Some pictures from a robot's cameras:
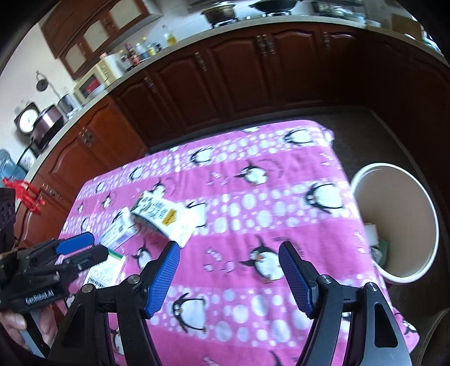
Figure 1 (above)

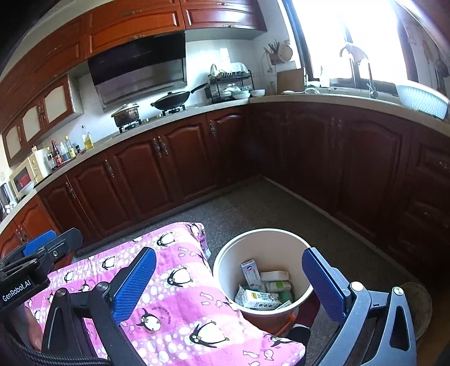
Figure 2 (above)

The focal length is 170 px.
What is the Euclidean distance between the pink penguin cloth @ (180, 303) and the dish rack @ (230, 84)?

About 77.2 inches

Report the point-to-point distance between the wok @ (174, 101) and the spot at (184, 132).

About 13.2 inches

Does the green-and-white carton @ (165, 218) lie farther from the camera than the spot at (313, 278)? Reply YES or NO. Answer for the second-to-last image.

YES

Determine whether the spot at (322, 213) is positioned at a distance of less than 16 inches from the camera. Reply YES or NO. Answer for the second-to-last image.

YES

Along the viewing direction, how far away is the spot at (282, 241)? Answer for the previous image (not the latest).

About 7.8 inches

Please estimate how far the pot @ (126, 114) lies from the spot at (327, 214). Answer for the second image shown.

About 66.7 inches

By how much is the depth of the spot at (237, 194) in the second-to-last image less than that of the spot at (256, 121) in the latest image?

42.5 inches

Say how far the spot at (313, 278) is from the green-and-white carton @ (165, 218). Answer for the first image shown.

About 8.1 inches

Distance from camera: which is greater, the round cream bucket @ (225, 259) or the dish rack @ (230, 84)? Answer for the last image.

The dish rack

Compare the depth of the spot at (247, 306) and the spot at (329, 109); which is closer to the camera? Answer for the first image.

The spot at (247, 306)

